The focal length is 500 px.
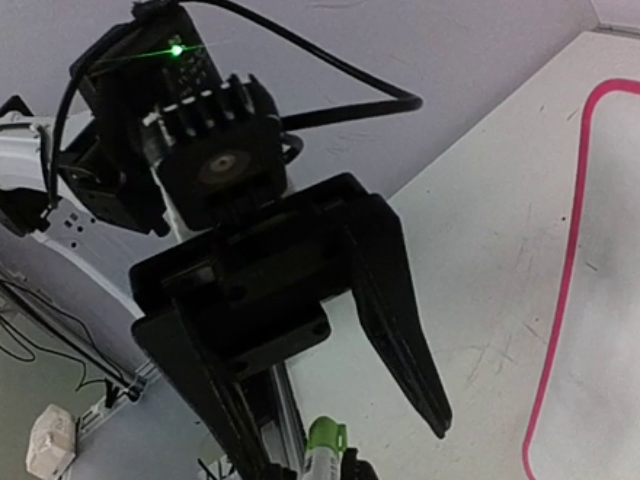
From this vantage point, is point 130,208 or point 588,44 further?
point 588,44

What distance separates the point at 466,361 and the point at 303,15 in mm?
506

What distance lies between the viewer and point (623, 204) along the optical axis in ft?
0.69

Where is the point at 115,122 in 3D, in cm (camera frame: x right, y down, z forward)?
(-10.1, -5.8, 22.9)

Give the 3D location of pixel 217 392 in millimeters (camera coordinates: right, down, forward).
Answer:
(-34, 51, 161)

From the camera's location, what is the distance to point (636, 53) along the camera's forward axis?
0.60 m

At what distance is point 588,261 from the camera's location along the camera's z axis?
242 mm

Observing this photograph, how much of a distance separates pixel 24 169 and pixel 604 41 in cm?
80.9

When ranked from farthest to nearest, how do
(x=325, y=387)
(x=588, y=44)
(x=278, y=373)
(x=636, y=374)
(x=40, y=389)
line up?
1. (x=40, y=389)
2. (x=588, y=44)
3. (x=278, y=373)
4. (x=325, y=387)
5. (x=636, y=374)

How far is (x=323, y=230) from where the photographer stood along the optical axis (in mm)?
188

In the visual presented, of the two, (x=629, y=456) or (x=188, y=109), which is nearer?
(x=188, y=109)

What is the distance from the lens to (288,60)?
683 millimetres

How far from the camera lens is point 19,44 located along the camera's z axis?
0.58 m

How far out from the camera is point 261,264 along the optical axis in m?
0.19

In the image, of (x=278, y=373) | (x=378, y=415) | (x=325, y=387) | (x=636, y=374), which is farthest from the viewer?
(x=278, y=373)

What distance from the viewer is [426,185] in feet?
2.41

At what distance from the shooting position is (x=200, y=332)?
0.19 meters

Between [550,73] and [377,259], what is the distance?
69.5 centimetres

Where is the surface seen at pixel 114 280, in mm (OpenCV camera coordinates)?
(-228, 45, 523)

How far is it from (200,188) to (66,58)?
0.61 metres

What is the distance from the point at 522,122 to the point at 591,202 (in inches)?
19.53

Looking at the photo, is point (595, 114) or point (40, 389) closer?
point (595, 114)

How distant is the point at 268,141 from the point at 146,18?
0.435ft
